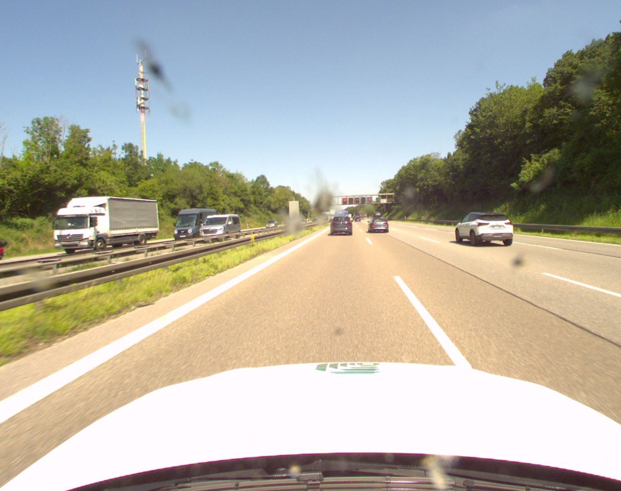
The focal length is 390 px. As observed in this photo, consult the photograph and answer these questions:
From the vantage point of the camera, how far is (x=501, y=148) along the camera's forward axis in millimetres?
49074

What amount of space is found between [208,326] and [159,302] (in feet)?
7.65

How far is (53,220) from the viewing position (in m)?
42.1

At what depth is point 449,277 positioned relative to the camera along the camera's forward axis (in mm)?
9450

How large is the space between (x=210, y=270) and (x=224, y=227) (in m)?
19.7

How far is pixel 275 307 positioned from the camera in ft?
22.7

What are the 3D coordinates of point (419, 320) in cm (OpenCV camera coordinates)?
(161, 106, 567)

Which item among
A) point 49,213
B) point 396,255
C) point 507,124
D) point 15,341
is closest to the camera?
point 15,341

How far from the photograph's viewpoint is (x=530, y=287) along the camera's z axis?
7.77 metres

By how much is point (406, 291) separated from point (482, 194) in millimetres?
52150

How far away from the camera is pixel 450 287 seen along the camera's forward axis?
8.06 metres

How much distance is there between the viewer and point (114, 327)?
232 inches

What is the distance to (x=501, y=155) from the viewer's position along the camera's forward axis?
47.3 metres

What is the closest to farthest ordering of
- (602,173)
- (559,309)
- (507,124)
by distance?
(559,309), (602,173), (507,124)

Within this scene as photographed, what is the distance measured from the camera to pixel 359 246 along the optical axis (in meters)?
19.8

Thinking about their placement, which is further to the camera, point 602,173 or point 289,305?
point 602,173

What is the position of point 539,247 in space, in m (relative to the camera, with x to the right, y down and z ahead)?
(10.12, 0.10, 16.48)

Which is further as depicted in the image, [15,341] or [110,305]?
[110,305]

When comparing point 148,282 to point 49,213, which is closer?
point 148,282

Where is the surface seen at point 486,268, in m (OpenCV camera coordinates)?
(5.03, 0.62, 10.85)

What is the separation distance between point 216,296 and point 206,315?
61.4 inches

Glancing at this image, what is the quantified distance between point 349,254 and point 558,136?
1417 inches

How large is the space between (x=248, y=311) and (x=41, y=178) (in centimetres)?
4194
